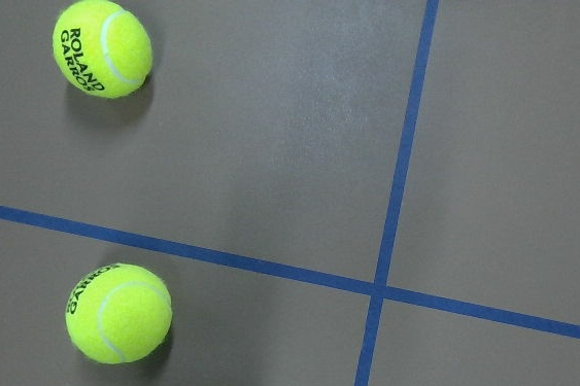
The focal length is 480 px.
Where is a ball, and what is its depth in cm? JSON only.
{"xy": [118, 313], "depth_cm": 30.2}
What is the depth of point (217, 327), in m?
0.366
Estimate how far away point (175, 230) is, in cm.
37.4
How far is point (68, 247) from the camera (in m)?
0.370
